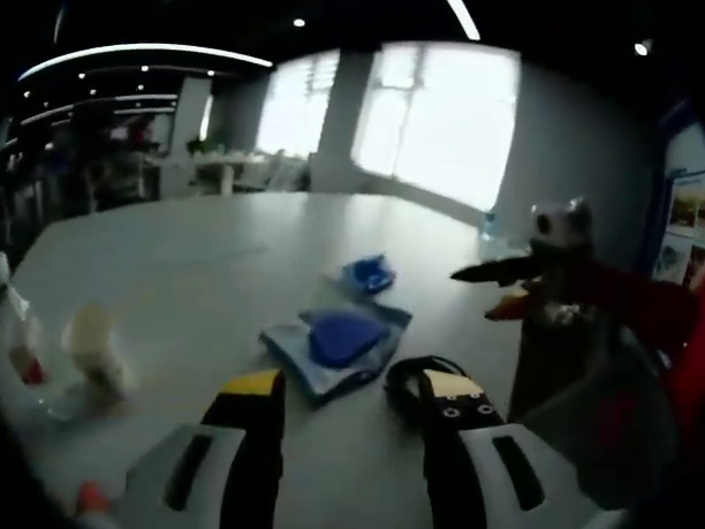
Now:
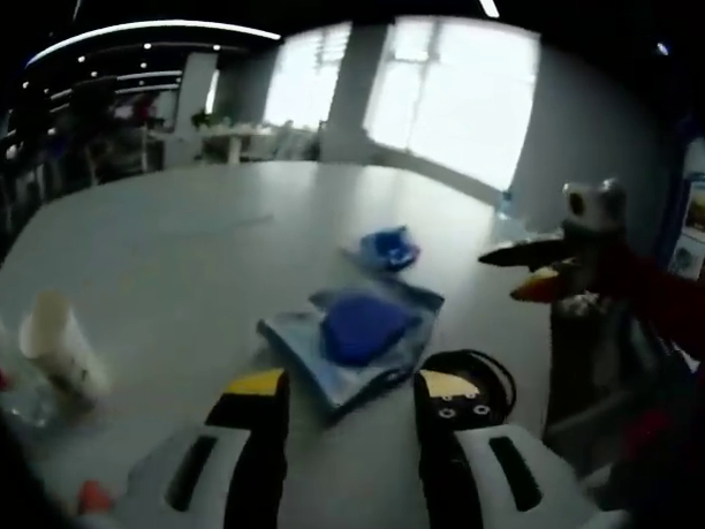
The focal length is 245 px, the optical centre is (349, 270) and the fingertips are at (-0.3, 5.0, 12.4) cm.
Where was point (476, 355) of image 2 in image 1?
[439, 361]
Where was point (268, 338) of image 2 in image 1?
[268, 345]
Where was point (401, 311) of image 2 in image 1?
[374, 326]
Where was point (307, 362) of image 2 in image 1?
[298, 363]
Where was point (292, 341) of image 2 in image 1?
[286, 347]
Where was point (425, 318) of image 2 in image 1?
[393, 332]
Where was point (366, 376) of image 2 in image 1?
[343, 374]
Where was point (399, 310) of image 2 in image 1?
[372, 325]
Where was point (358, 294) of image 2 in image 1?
[339, 313]
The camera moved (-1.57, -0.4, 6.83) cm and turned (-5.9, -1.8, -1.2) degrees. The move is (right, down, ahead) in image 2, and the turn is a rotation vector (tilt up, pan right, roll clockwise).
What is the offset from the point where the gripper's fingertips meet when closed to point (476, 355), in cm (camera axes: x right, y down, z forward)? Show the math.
Match in image 1: (439, 361)
Lens distortion: too large to triangulate
Depth ≈ 25.1 cm
Right of the camera ≈ 15.0 cm
Down from the camera ≈ 10.1 cm
Offset = (right, down, depth) - fingertips = (15.0, 10.1, 25.1) - (-0.3, 5.0, 12.4) = (15.3, 5.1, 12.7) cm
Would closing now pinch that exact spot? no
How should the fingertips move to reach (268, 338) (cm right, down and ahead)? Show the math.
Match in image 1: (268, 345)
Lens distortion: too large to triangulate
Depth ≈ 20.1 cm
Right of the camera ≈ -7.1 cm
Down from the camera ≈ 6.0 cm
Offset = (right, down, depth) - fingertips = (-7.1, 6.0, 20.1) - (-0.3, 5.0, 12.4) = (-6.8, 1.0, 7.7) cm
Would closing now pinch that exact spot? no
